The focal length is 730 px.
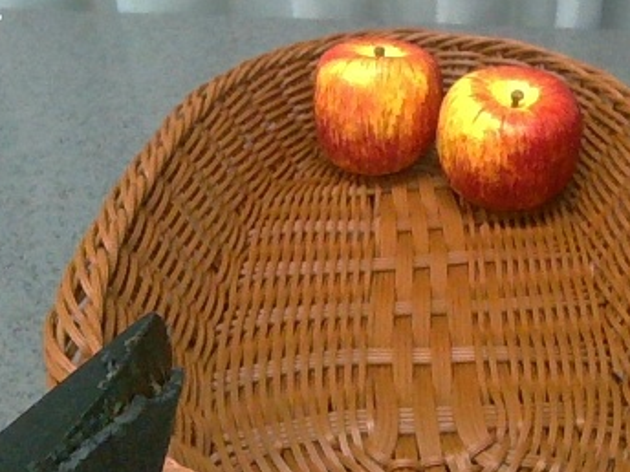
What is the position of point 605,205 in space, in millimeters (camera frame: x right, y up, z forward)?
(138, 14, 335)

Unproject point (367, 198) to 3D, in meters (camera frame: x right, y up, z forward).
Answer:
(0.028, 0.020, 0.381)

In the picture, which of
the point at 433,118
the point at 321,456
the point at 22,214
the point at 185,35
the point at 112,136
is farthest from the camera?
the point at 185,35

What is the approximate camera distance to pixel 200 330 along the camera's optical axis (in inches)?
11.64

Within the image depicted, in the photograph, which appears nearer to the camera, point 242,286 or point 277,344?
point 277,344

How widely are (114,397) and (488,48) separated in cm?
37.0

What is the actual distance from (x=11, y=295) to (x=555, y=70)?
297mm

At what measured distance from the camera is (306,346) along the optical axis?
11.73 inches

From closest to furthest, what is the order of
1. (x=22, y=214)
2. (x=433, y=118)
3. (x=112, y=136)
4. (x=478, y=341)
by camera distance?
1. (x=478, y=341)
2. (x=433, y=118)
3. (x=22, y=214)
4. (x=112, y=136)

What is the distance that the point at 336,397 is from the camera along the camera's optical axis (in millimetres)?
275

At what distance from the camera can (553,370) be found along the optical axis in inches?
10.92

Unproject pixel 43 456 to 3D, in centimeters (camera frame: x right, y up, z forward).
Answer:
(-2.6, -2.1, 7.6)

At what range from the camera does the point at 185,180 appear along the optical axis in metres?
0.33

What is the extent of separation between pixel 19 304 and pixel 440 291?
0.19 m

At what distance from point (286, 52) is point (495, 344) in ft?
0.70

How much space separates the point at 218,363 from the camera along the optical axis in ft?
0.96

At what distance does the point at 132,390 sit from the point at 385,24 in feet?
2.11

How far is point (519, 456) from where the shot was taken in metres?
0.25

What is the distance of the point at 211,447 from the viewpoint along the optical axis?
0.26m

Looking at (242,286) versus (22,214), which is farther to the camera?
(22,214)

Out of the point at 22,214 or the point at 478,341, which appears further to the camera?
the point at 22,214

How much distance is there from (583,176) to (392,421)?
0.565 feet

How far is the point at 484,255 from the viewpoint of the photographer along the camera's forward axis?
338 millimetres
